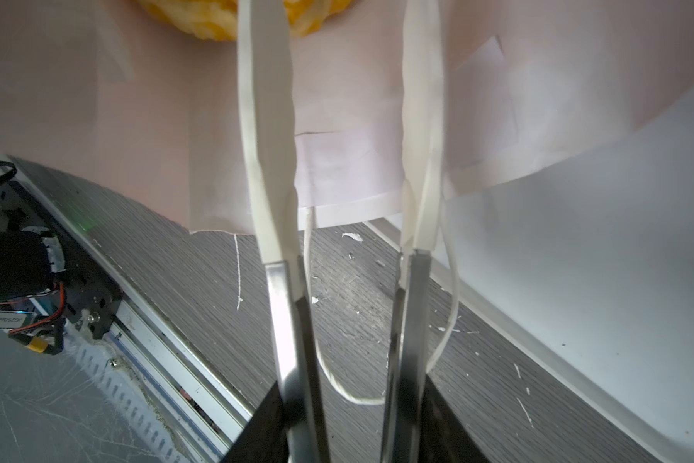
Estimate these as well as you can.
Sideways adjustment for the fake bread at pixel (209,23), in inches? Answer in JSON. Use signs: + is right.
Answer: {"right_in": -2.4}
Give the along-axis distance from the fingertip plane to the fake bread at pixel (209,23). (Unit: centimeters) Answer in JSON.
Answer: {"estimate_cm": 7.9}
